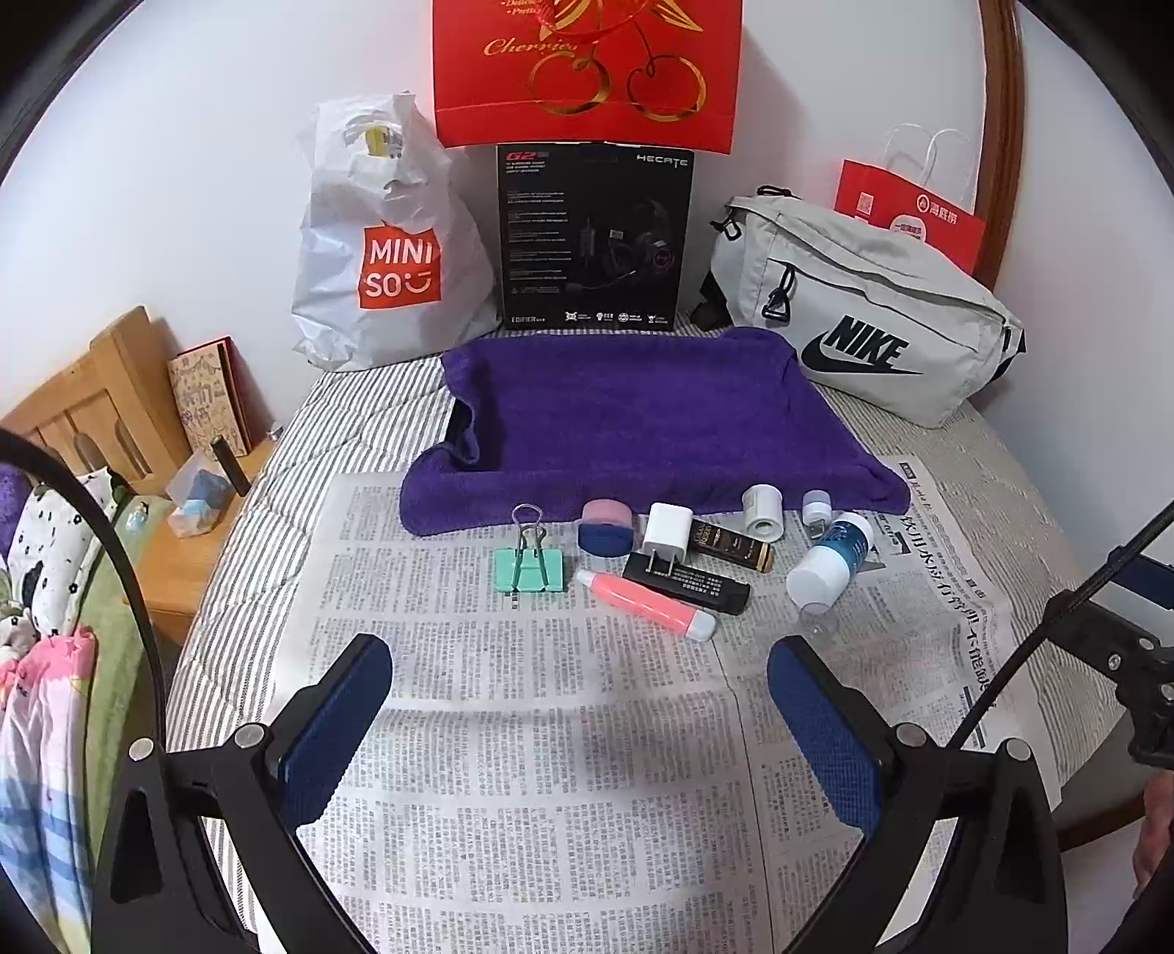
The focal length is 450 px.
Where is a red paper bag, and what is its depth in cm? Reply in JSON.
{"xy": [910, 213], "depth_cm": 37.1}
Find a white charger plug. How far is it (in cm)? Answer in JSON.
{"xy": [666, 529], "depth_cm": 27.1}
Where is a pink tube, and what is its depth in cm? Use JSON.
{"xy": [646, 605], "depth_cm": 25.8}
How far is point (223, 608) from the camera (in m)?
0.251
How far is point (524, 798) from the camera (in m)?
0.186
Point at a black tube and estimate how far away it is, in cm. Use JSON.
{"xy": [690, 583], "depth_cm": 26.8}
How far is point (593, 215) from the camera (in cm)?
41.4
